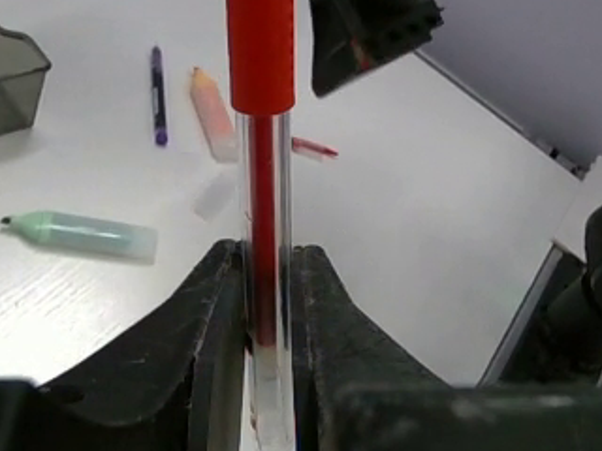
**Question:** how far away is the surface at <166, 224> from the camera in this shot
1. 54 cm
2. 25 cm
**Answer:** 1. 54 cm

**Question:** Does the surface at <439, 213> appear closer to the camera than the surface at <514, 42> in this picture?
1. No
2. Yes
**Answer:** 2. Yes

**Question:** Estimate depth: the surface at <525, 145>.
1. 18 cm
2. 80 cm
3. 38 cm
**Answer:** 2. 80 cm

